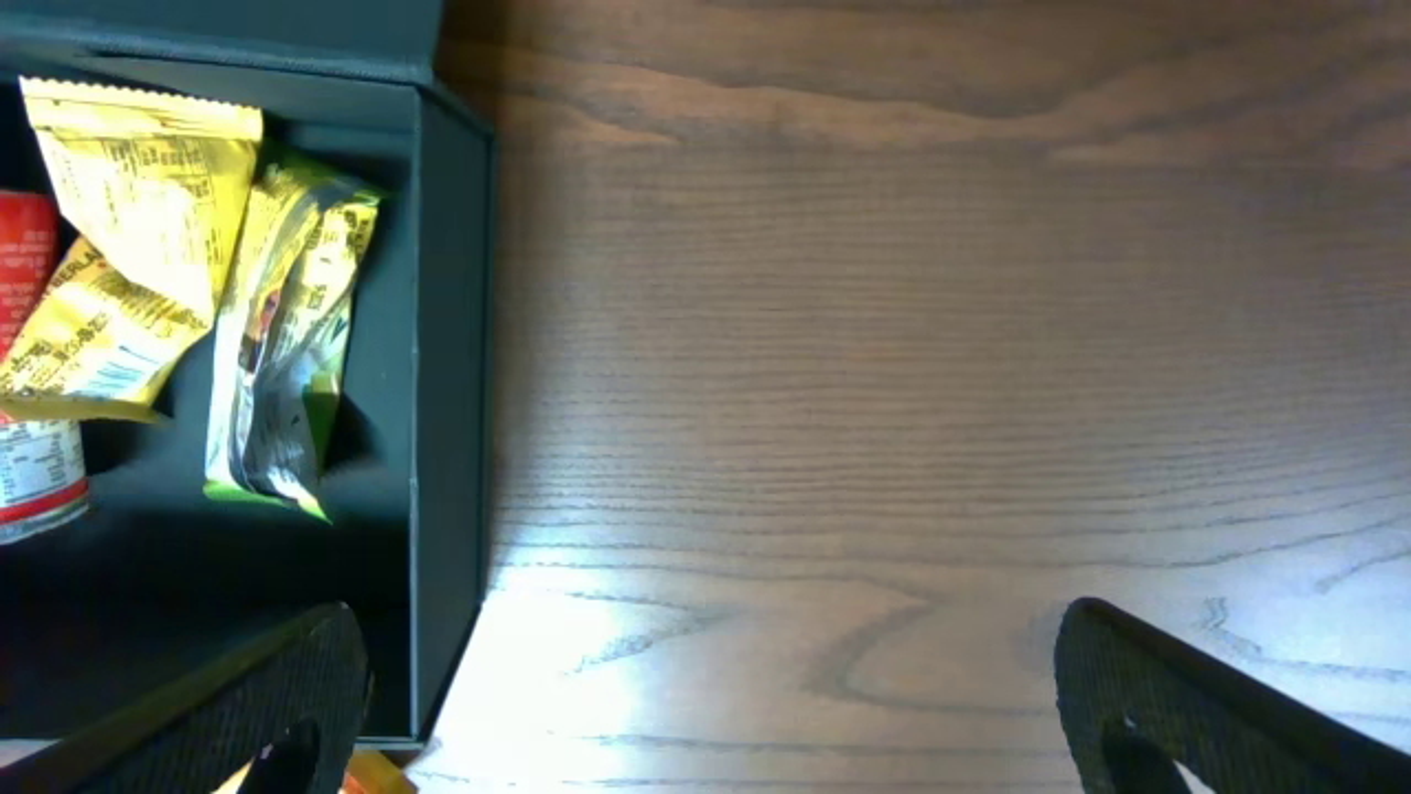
Quick question, how long is the yellow-green snack packet at (311, 212)?
Answer: Roughly 11.0 cm.
At what distance from the camera does the yellow-green snack packet at (311, 212) appear?
Answer: Roughly 21.6 cm.
